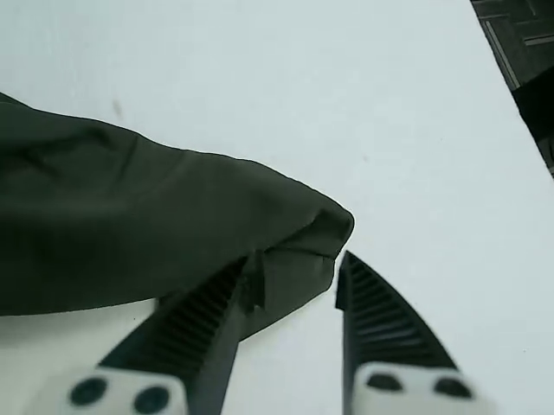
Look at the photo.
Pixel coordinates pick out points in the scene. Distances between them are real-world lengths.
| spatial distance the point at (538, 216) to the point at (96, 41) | 0.40 m |
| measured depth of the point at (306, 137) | 0.31 m |
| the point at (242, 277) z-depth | 0.12 m |
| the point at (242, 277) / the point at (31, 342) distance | 0.18 m |
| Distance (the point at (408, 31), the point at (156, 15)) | 0.23 m |
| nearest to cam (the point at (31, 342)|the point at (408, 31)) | The point at (31, 342) |
